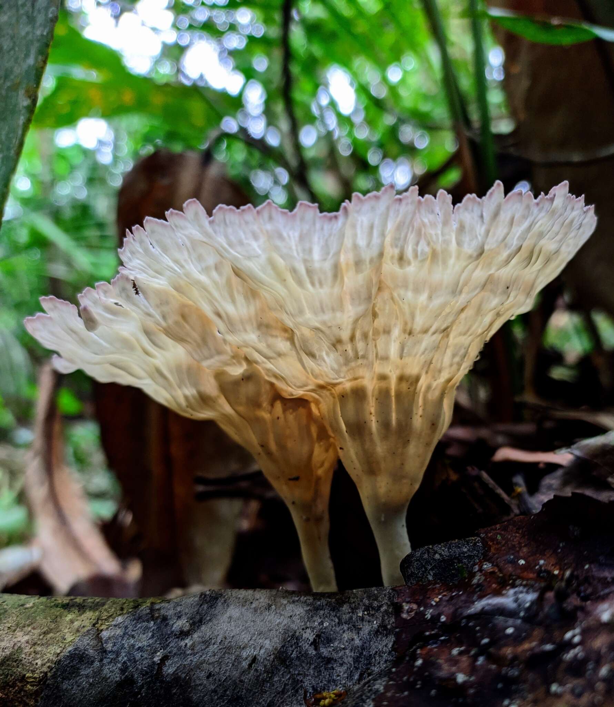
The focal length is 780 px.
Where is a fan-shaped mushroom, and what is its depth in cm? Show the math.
Pixel: (388, 313)
Opposite edges: (289, 387), (564, 182)
Span in pixels = sqrt((564 - 289)^2 + (387 - 182)^2) = 343 px
Physical span: about 4.2 cm
Distance from the camera = focal length * physical span / span in pixels = 780 * 4.2 / 343 = 9.6 cm
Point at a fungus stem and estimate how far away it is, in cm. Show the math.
Pixel: (389, 536)
Opposite edges: (378, 499), (398, 585)
Span in pixels = sqrt((398 - 378)^2 + (585 - 499)^2) = 88 px
Physical span: about 1.2 cm
Distance from the camera = focal length * physical span / span in pixels = 780 * 1.2 / 88 = 10.6 cm
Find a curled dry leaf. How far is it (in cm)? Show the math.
Pixel: (63, 505)
Opposite edges: (41, 369), (82, 581)
Span in pixels = sqrt((82 - 41)^2 + (581 - 369)^2) = 216 px
Physical span: about 5.6 cm
Distance from the camera = focal length * physical span / span in pixels = 780 * 5.6 / 216 = 20.2 cm
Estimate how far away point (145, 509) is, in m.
0.173
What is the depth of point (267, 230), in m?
0.089
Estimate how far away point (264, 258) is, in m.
0.090
